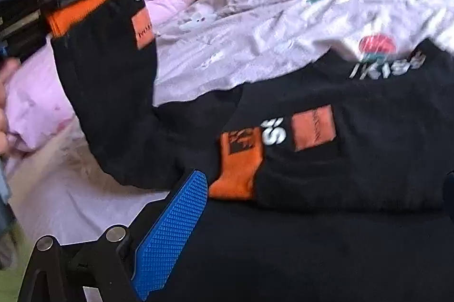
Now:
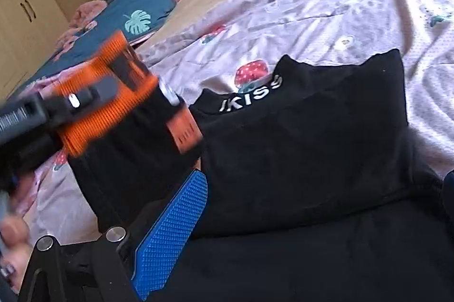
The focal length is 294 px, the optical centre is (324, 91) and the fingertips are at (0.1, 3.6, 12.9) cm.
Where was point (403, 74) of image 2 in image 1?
out of view
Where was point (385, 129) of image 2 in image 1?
out of view
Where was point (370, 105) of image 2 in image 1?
out of view
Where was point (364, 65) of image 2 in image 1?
out of view
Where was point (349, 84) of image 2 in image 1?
out of view
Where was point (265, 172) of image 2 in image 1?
[418, 147]
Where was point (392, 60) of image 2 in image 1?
out of view
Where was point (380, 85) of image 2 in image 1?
out of view
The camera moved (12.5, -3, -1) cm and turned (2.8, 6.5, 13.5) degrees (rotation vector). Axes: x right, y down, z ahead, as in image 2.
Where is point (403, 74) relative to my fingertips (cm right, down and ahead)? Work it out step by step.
Same point in image 1: out of view, so can't triangulate
Estimated depth ≈ 29.4 cm
Right of the camera ≈ 8.1 cm
Down from the camera ≈ -1.7 cm
Offset = (right, down, depth) - fingertips = (8.1, -1.7, 29.4) - (0.1, 3.6, 12.9) = (8.0, -5.3, 16.5) cm
Between the fingers? no
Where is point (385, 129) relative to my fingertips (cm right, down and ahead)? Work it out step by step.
Same point in image 1: out of view, so can't triangulate
Estimated depth ≈ 24.9 cm
Right of the camera ≈ 5.3 cm
Down from the camera ≈ 3.3 cm
Offset = (right, down, depth) - fingertips = (5.3, 3.3, 24.9) - (0.1, 3.6, 12.9) = (5.2, -0.3, 12.0) cm
Between the fingers? no
